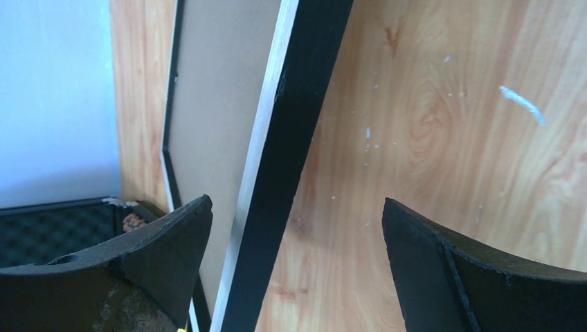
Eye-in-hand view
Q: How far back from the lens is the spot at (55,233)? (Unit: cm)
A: 45.6 centimetres or so.
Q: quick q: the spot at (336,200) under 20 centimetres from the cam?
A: no
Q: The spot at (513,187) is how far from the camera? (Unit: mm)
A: Roughly 197 millimetres.
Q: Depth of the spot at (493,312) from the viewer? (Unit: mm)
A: Its depth is about 65 millimetres.
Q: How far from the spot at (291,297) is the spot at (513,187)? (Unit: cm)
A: My estimate is 24.7 centimetres.
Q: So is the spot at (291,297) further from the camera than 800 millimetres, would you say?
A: no
